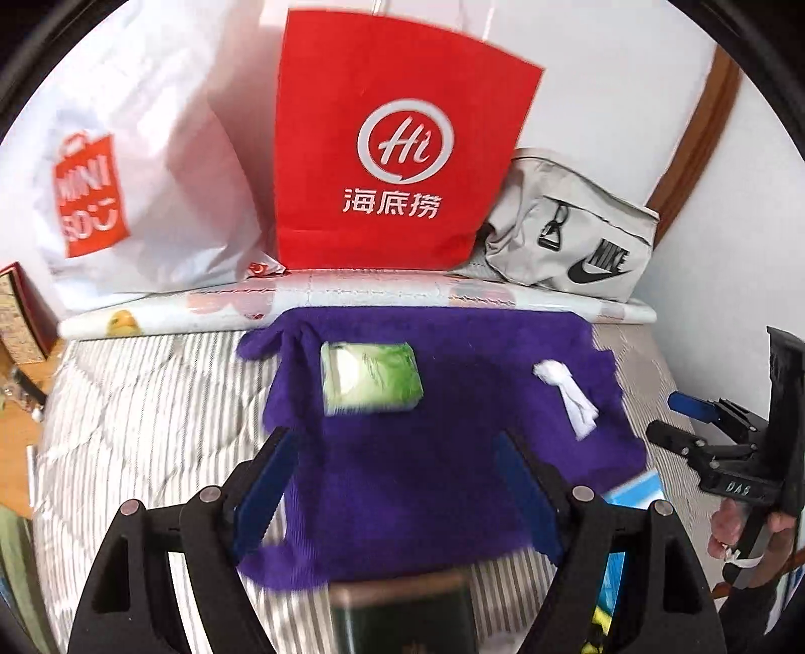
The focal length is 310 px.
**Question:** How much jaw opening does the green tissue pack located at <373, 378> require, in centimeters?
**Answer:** About 7.7 cm.

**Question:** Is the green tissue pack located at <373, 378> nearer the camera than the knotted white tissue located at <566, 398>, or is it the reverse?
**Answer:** Going with the green tissue pack.

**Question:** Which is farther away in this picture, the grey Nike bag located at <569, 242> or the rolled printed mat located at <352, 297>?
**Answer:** It would be the grey Nike bag.

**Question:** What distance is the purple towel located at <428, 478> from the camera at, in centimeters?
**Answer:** 22.1 cm.

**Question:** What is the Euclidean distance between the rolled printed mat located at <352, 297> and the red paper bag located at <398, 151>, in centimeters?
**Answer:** Straight line: 13.9 cm.

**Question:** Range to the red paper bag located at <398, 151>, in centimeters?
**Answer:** Maybe 23.1 cm.

